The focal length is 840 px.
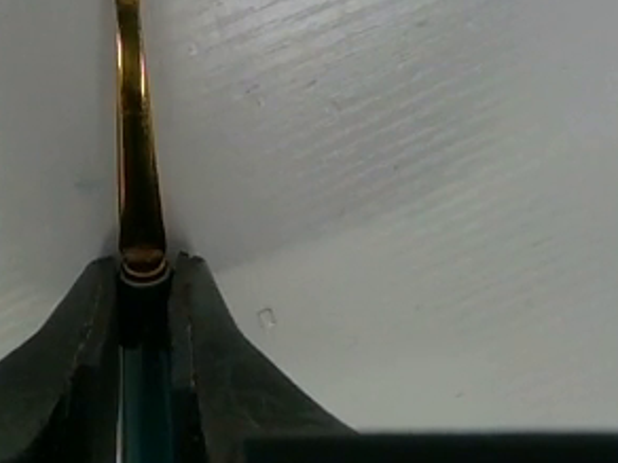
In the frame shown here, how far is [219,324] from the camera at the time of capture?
0.11 meters

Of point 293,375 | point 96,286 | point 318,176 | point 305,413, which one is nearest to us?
point 305,413

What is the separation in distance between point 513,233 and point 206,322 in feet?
0.26

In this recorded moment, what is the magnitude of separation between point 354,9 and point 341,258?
49mm

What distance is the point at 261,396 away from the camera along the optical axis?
0.286ft

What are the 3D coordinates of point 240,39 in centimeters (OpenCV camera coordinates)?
(-1.1, -3.1, 13.3)

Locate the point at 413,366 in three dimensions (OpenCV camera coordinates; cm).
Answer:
(2.1, 2.8, 18.1)

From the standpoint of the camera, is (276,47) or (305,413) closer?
(305,413)

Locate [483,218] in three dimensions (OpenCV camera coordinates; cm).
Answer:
(3.2, -0.3, 16.5)

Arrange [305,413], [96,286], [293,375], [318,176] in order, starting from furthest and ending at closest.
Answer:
[293,375], [318,176], [96,286], [305,413]

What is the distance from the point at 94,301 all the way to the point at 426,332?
81 millimetres

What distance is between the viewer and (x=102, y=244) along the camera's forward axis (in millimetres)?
146

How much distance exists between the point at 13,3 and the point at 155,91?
2.7 cm

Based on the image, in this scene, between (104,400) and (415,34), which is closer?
(104,400)

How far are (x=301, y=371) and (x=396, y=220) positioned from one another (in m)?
0.04

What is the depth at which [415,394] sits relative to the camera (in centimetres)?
18.6

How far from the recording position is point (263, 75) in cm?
13.7

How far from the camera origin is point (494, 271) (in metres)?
0.17

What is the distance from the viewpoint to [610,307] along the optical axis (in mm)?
187

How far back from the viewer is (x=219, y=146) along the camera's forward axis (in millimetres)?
142

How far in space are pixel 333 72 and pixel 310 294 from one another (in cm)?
4.5

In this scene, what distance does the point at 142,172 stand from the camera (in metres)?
0.13

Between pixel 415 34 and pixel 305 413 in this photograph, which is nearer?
pixel 305 413
